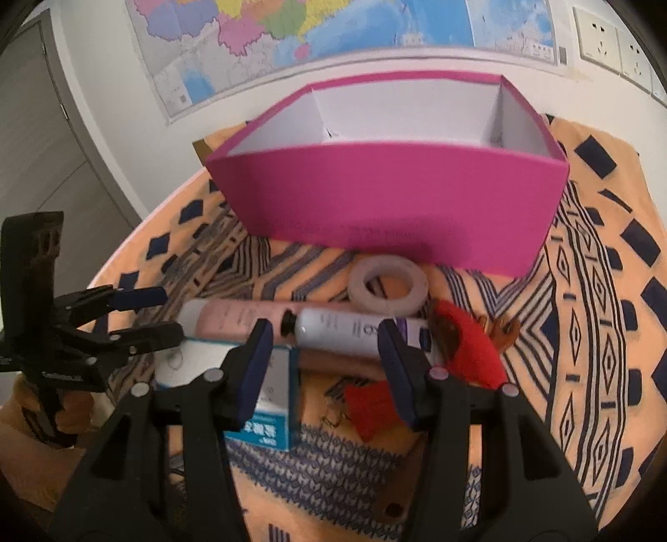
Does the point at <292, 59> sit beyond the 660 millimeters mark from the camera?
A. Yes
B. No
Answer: B
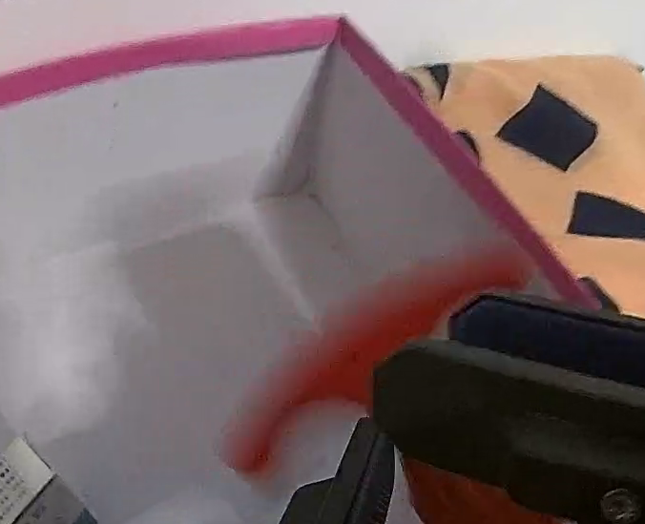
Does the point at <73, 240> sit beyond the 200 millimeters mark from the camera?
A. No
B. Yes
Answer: B
